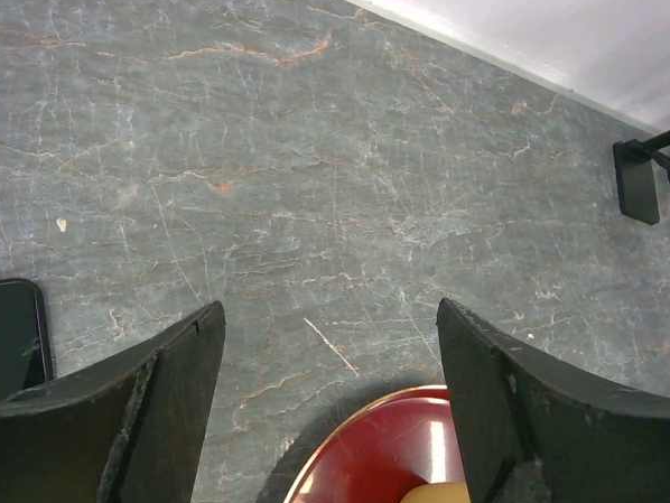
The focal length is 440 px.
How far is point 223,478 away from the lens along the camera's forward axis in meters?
0.320

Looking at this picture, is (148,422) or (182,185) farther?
(182,185)

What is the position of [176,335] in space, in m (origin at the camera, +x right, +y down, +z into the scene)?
(-0.040, 0.021, 0.111)

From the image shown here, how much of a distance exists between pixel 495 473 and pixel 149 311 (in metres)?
0.296

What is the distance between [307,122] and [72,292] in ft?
0.843

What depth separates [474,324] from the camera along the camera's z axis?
0.384 feet

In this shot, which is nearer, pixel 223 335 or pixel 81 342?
pixel 223 335

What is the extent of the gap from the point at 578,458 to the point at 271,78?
0.433m

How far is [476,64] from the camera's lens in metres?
0.561

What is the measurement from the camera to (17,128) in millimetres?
333

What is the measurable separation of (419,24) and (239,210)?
34.9 centimetres

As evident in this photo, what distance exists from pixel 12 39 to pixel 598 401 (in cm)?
45.3

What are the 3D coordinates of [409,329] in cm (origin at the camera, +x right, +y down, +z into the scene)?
(7.1, 7.4, 41.5)

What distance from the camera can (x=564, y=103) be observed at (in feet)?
2.005

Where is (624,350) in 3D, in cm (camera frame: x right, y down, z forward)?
(34.9, 11.9, 52.2)

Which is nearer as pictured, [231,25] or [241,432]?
[241,432]

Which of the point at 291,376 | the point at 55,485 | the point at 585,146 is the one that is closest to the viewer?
the point at 55,485

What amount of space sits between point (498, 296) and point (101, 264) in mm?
380

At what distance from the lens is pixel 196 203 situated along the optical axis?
1.214 ft

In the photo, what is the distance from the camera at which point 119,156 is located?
35.7 centimetres

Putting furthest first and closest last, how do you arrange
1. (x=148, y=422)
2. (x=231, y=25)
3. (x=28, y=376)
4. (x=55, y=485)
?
(x=231, y=25), (x=28, y=376), (x=148, y=422), (x=55, y=485)

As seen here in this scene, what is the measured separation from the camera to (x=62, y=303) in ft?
1.023

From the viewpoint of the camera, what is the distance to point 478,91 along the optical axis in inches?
21.59
